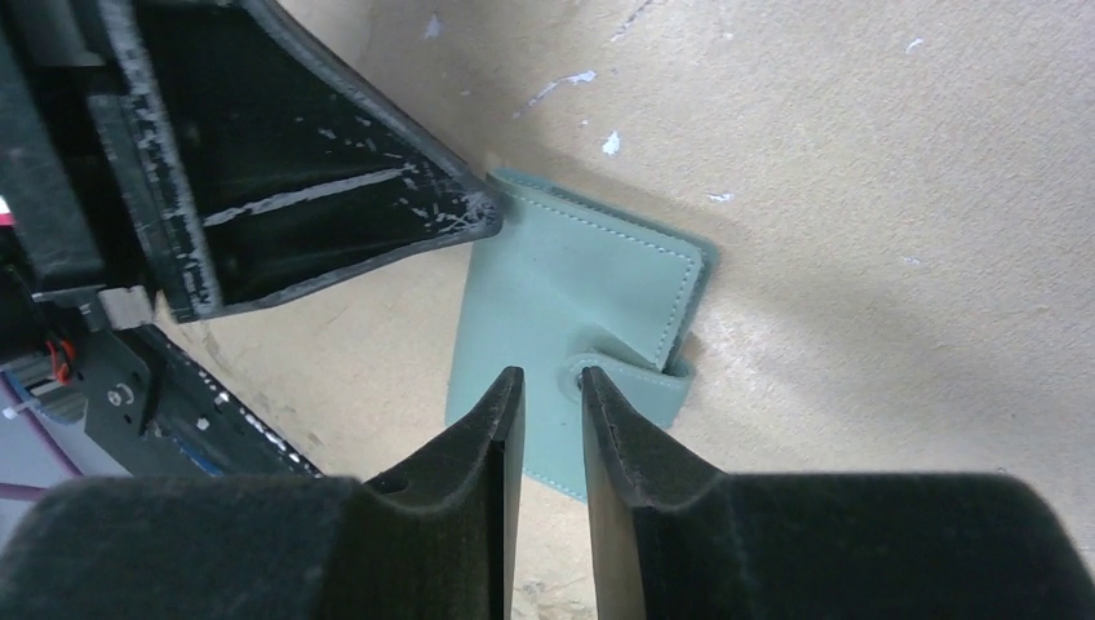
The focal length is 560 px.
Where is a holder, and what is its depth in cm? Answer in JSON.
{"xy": [568, 284], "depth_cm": 18.1}
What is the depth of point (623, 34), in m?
0.16
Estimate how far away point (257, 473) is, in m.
0.32
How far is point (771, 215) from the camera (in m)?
0.16
